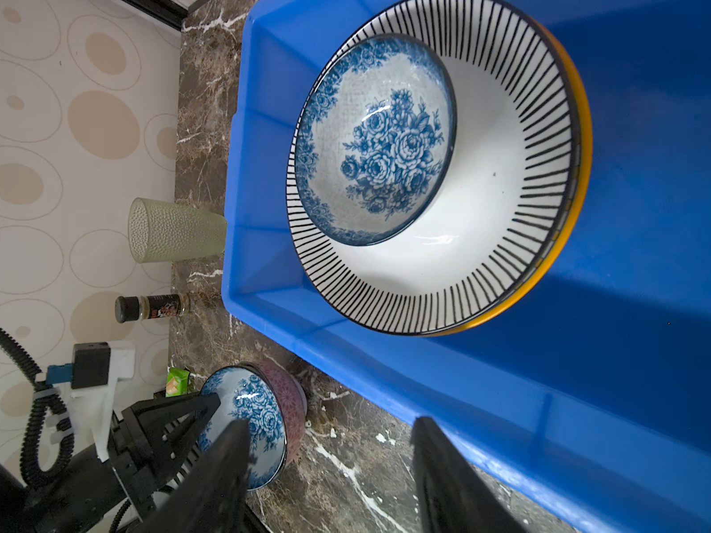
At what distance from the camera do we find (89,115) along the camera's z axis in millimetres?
475

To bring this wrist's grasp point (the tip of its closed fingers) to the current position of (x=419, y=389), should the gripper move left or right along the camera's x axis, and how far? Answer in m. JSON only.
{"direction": "right", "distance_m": 0.045}

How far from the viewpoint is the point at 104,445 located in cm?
24.5

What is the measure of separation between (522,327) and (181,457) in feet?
1.090

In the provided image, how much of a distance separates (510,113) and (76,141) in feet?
2.110

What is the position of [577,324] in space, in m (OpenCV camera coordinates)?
(0.136, 0.033, 0.196)

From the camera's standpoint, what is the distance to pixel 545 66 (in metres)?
0.153

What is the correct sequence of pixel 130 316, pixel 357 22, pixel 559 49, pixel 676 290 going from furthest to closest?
1. pixel 130 316
2. pixel 357 22
3. pixel 676 290
4. pixel 559 49

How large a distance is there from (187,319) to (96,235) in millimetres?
219

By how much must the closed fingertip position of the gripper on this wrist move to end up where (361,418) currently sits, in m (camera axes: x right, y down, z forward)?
(0.014, 0.094, 0.212)

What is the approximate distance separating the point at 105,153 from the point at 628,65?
691 mm

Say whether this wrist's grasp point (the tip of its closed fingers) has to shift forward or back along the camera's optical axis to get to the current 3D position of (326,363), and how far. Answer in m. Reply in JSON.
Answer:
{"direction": "forward", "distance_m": 0.101}

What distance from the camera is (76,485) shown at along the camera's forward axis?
0.234 meters

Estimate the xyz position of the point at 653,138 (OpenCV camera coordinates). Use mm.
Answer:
(160, -65, 175)

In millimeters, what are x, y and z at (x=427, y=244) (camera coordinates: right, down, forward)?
(50, -15, 219)

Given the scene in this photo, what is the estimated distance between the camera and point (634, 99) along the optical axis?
7.01 inches

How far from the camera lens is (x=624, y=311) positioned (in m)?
0.184

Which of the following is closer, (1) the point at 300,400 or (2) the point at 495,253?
(2) the point at 495,253

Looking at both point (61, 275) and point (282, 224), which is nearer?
point (282, 224)

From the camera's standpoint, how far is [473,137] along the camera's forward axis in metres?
0.197

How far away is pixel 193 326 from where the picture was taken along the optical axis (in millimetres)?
520

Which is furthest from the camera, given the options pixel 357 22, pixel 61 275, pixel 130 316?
pixel 61 275

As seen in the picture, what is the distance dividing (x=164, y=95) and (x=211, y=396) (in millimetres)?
557

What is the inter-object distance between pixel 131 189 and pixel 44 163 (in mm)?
124

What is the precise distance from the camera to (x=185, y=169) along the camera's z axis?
517 millimetres

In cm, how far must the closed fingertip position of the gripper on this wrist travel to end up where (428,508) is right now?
3.3

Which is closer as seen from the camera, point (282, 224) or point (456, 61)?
point (456, 61)
